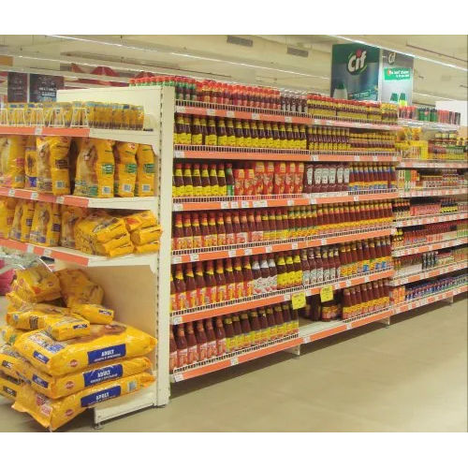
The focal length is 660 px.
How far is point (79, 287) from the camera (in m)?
4.43
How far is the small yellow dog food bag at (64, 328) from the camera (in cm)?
386.3
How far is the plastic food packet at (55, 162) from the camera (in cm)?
395.1
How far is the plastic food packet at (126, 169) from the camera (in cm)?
392.8
